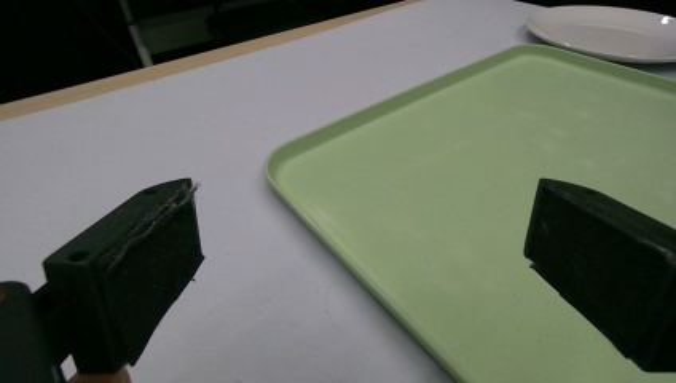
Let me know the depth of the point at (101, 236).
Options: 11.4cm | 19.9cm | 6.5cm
6.5cm
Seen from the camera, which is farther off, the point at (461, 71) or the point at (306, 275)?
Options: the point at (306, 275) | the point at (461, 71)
the point at (461, 71)
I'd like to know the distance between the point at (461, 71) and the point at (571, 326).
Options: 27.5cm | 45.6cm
27.5cm
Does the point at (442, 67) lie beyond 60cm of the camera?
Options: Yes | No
No
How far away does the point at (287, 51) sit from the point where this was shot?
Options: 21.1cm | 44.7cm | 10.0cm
44.7cm
